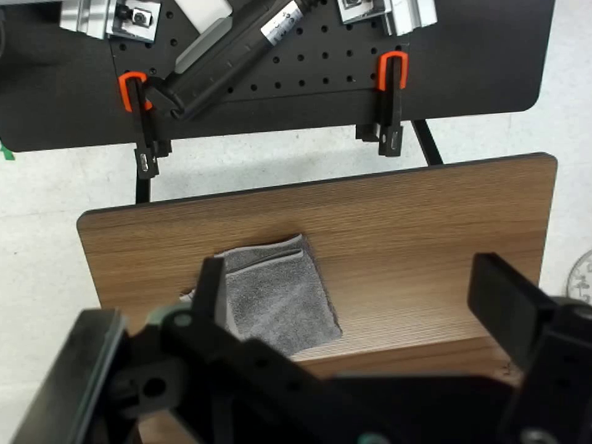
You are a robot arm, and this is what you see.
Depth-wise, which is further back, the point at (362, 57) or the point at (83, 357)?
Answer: The point at (362, 57).
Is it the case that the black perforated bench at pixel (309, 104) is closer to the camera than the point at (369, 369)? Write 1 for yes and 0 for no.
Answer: 1
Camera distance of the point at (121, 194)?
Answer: Approx. 130.5 centimetres.
